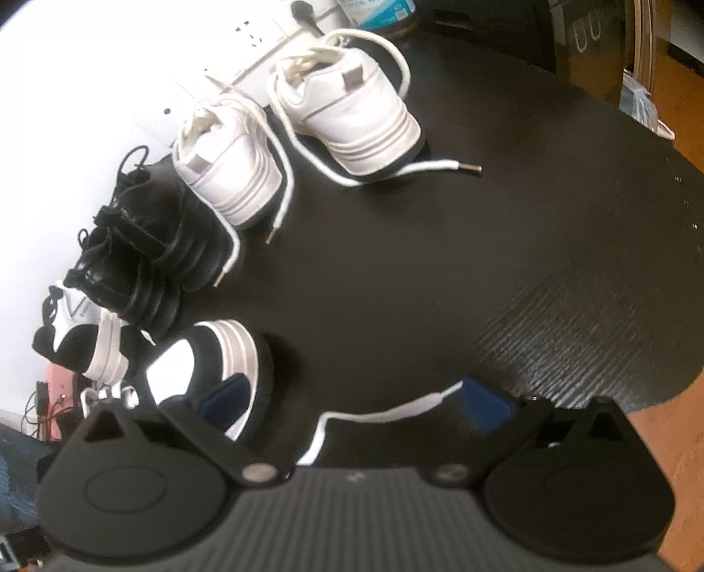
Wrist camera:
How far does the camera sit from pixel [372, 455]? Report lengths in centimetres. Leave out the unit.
20.4
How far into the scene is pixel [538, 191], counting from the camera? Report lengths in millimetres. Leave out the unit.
211
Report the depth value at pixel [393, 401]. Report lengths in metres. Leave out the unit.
0.211
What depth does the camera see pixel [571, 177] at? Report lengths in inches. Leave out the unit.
7.9
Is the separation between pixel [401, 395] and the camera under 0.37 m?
yes
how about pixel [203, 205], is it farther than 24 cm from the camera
yes
